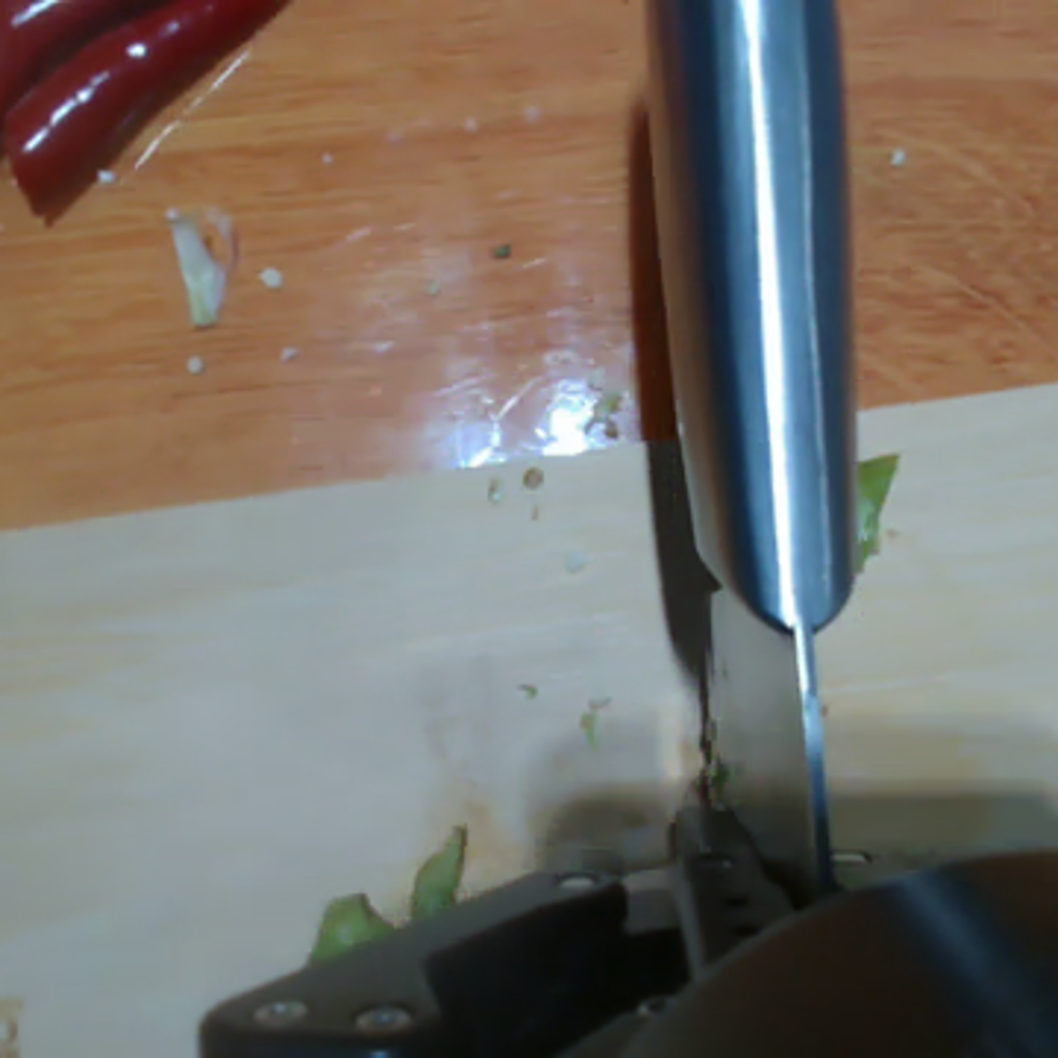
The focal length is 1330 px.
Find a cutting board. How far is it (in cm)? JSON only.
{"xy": [183, 706], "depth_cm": 25.3}
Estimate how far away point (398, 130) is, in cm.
27.8
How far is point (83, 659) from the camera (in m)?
0.254
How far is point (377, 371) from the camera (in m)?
0.274
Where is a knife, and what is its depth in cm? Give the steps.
Position in the image: (745, 54)
Opposite edges: (684, 452), (854, 445)
Span in the image = √((854 - 684)² + (452 - 445)²) = 170 px
True span ≈ 2.1 cm
Distance from the camera = focal length · true span / span in the image = 1330 · 2.1 / 170 = 16.4 cm
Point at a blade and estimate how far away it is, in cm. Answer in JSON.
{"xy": [765, 695], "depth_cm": 17.2}
